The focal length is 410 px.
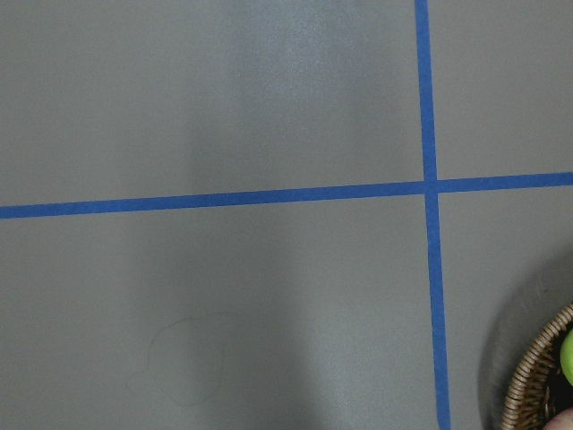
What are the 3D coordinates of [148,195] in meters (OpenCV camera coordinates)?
(-0.111, -0.014, 0.332)

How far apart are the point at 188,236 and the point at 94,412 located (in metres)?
0.163

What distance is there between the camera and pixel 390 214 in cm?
32.2

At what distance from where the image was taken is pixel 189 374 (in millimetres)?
331

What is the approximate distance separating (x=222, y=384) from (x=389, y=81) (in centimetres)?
27.3

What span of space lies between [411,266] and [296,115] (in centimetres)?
14.8

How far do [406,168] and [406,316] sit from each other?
0.377ft

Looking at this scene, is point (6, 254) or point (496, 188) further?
point (6, 254)

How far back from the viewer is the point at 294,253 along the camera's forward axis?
0.326 m

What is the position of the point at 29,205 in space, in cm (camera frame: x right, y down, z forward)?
(-21.1, -0.7, 33.8)

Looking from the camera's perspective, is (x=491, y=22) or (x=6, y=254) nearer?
(x=491, y=22)

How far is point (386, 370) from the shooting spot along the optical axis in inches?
12.71

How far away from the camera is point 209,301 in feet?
1.082

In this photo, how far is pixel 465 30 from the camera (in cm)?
31.8

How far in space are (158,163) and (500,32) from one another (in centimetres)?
28.6

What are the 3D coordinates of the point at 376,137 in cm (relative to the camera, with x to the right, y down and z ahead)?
(7.0, -5.9, 32.2)

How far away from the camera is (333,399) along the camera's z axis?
32.5cm

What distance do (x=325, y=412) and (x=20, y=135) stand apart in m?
0.333

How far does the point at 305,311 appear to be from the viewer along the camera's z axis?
0.326 meters

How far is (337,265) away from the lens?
0.324m
